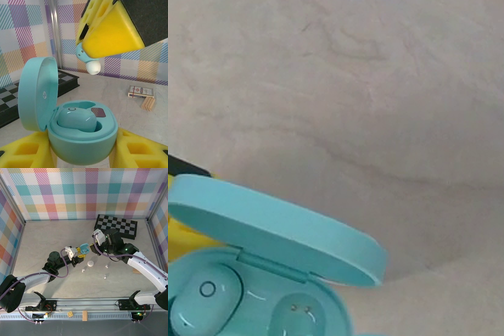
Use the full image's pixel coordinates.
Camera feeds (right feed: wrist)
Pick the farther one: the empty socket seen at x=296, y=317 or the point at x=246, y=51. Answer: the point at x=246, y=51
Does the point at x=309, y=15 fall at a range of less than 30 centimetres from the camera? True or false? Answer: false
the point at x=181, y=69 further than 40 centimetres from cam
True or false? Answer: true
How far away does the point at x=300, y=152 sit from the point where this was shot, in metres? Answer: about 0.450 metres
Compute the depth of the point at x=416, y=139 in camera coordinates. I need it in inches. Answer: about 17.1 inches
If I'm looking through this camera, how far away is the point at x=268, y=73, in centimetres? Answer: about 51.2 centimetres
